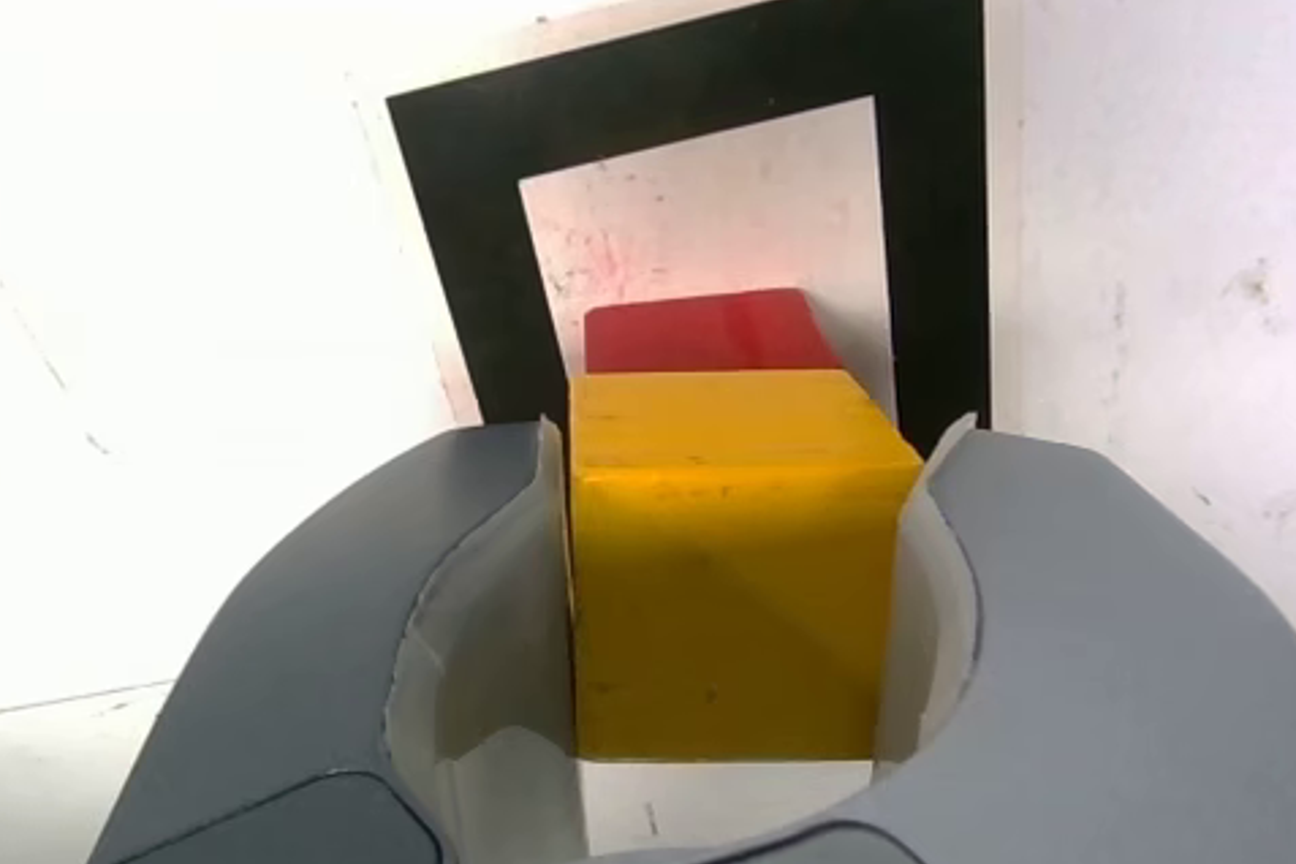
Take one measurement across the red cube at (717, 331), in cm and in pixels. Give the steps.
Real size ≈ 4.0 cm
Opposite edges: (584, 335), (820, 328)
Size in the image = √((820 − 584)² + (335 − 328)²) = 236 px
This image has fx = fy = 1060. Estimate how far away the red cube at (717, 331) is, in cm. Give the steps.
Distance = focal length × real size ÷ size in the image = 1060 × 4.0 ÷ 236 = 18.0 cm
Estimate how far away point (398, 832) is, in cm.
7.0
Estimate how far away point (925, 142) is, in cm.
18.0
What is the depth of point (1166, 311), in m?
0.196
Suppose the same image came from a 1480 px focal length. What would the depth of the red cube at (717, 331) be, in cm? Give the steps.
Distance = focal length × real size ÷ size in the image = 1480 × 4.0 ÷ 236 = 25.1 cm
